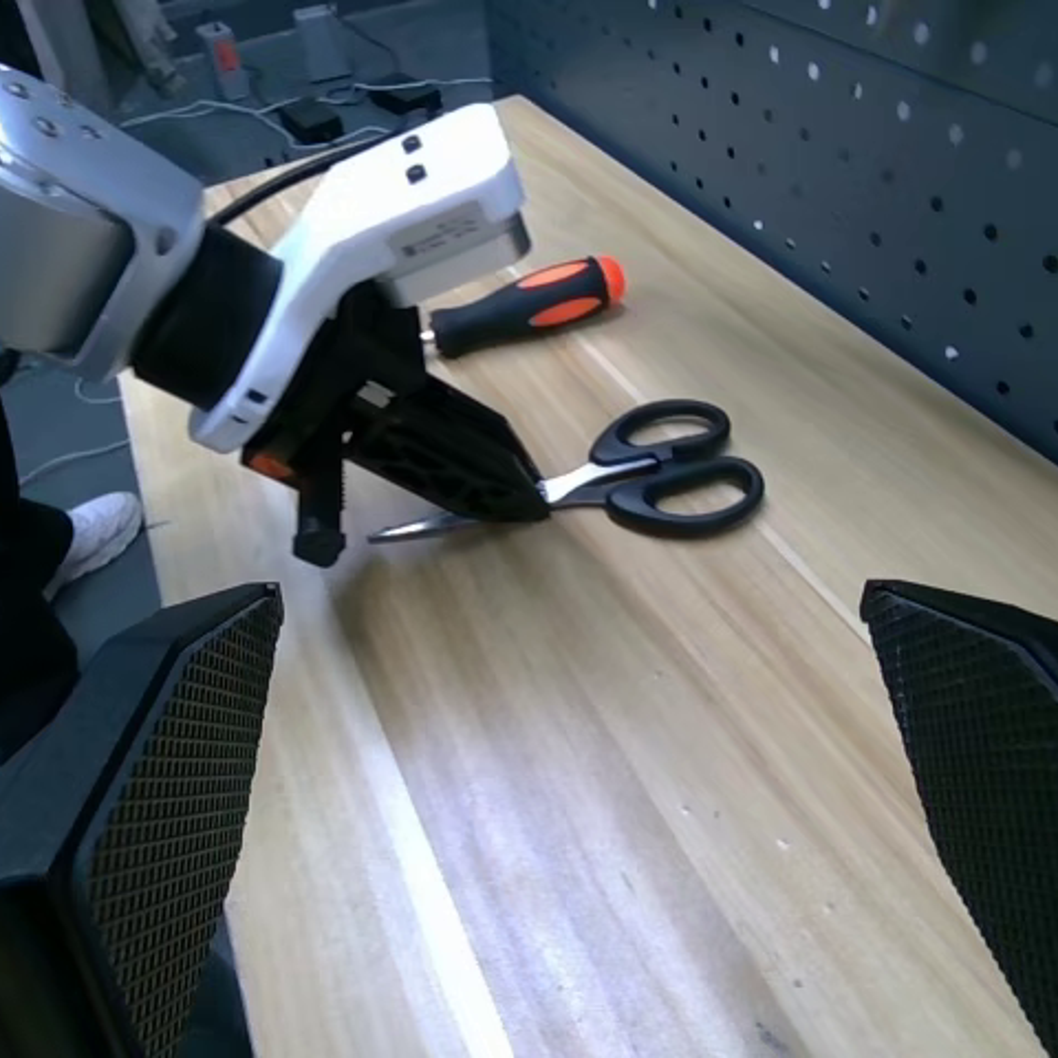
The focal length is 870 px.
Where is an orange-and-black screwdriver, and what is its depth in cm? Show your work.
Position in the image: (571, 292)
Opposite edges: (515, 283), (534, 335)
Size in the image = √((534 − 515)² + (335 − 283)²) = 55 px
Real size ≈ 2.3 cm
Depth = focal length × real size / size in the image = 870 × 2.3 / 55 = 36.4 cm
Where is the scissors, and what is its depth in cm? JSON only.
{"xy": [624, 479], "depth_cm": 30.8}
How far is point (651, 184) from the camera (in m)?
0.46
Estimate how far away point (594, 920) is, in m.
0.21
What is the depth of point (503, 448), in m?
0.29
